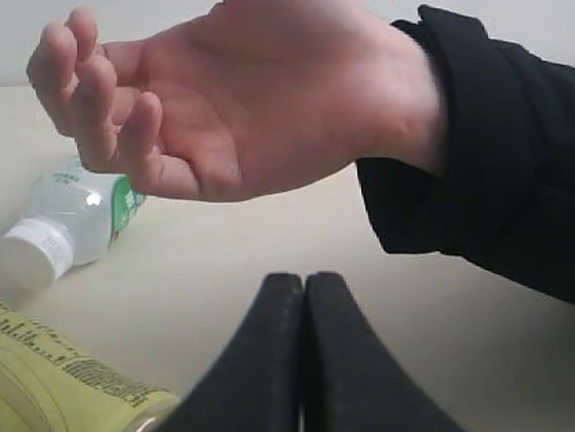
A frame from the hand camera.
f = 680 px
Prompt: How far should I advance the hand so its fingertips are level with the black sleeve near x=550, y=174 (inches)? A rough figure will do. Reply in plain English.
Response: Along the tool axis, the black sleeve near x=550, y=174 sits beyond the tool tip by 5in.

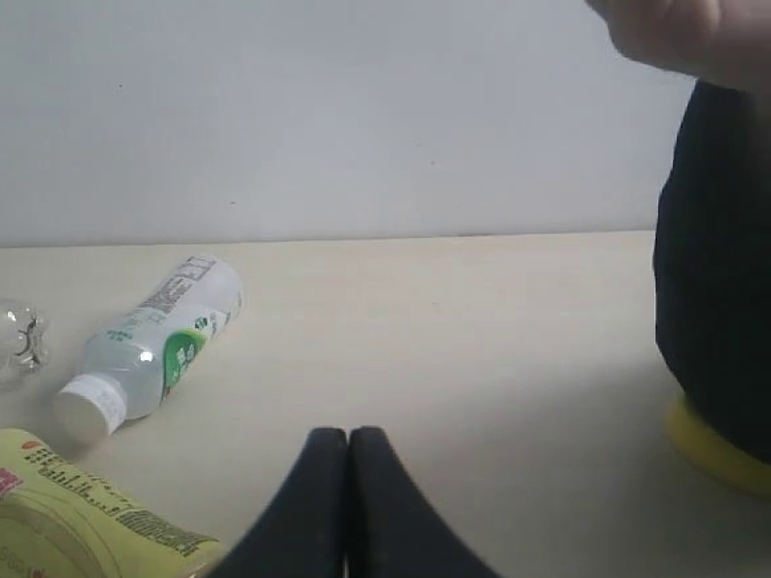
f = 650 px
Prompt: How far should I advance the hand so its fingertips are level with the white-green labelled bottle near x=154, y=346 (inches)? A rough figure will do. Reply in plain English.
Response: Along the tool axis, the white-green labelled bottle near x=154, y=346 sits beyond the tool tip by 12in.

